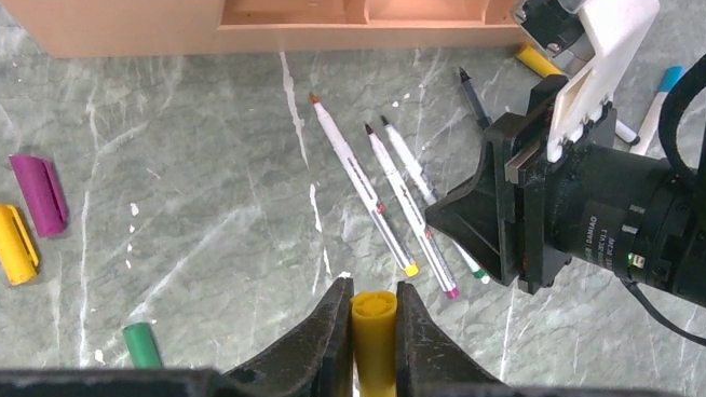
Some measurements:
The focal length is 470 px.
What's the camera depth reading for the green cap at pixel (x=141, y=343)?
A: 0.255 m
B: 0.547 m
A
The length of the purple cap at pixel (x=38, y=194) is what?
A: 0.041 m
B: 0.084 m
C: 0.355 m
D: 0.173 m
A
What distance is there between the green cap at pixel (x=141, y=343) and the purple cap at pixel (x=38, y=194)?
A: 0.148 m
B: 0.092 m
B
